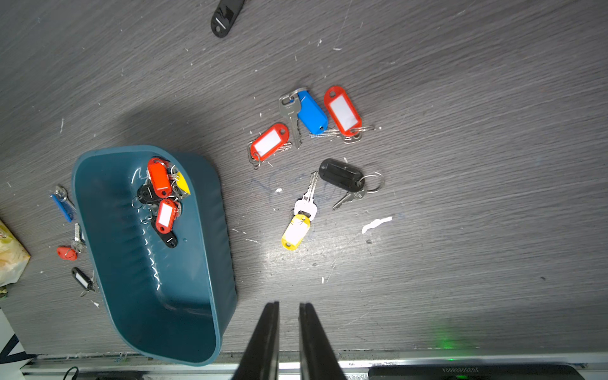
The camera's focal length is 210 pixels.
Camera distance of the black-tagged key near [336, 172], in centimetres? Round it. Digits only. 22
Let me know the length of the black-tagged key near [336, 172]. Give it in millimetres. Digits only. 49
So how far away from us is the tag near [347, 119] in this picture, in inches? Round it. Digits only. 8
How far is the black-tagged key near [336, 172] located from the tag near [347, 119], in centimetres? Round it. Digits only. 5
